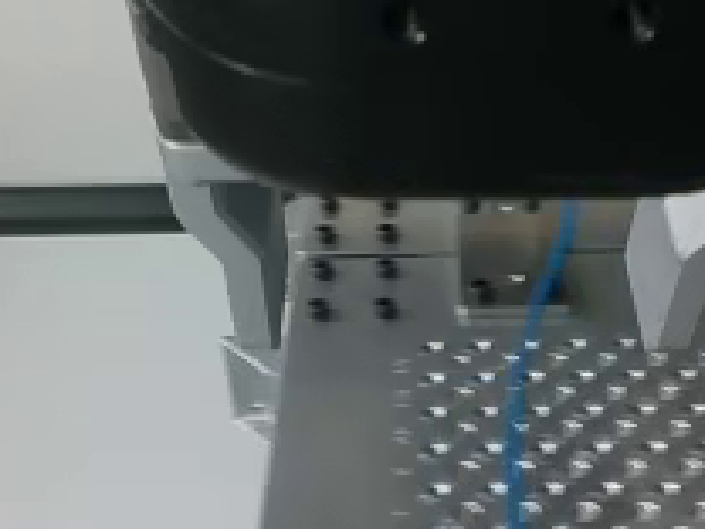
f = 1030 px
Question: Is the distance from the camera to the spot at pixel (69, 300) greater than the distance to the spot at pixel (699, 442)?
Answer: yes

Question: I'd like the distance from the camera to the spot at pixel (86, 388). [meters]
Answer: 1.49 metres

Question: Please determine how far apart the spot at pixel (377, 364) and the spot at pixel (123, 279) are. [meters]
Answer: 1.34 metres

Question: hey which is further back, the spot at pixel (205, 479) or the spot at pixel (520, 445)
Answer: the spot at pixel (205, 479)

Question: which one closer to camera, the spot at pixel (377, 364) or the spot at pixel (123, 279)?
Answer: the spot at pixel (377, 364)

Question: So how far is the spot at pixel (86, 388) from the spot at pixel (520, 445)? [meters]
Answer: 1.20 metres

